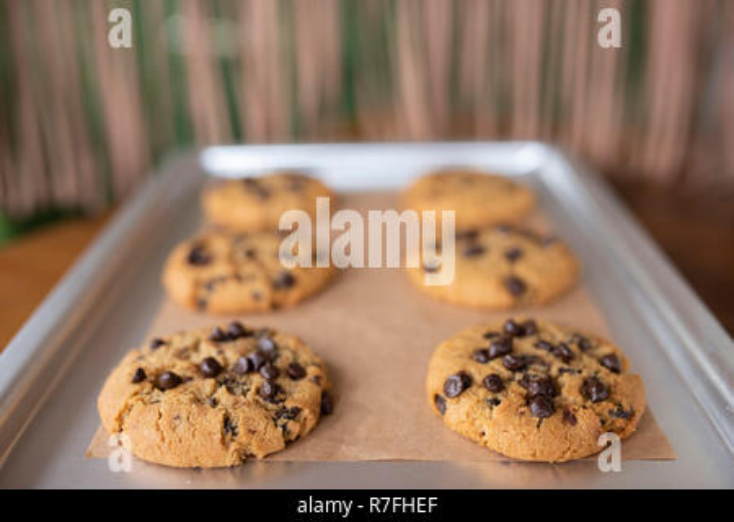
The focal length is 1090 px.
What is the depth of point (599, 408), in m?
0.39
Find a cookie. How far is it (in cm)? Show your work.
Pixel: (214, 395)
Endpoints: (98, 410), (328, 384)
Size in the image = √((328 − 98)² + (410 − 384)²) = 231 px
Real size ≈ 8.3 cm
Depth = focal length × real size ÷ size in the image = 1090 × 8.3 ÷ 231 = 39.2 cm
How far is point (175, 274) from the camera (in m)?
0.47
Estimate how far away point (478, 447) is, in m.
0.38
